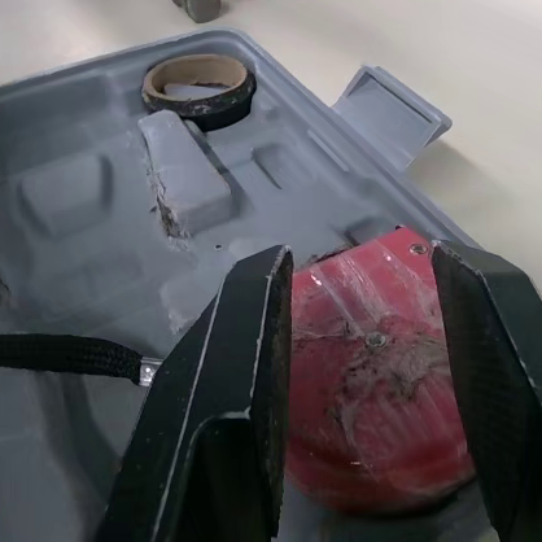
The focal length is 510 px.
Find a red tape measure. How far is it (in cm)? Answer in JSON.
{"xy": [379, 400], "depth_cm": 10.4}
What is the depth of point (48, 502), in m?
0.10
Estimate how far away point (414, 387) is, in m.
0.10
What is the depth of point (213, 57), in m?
0.22
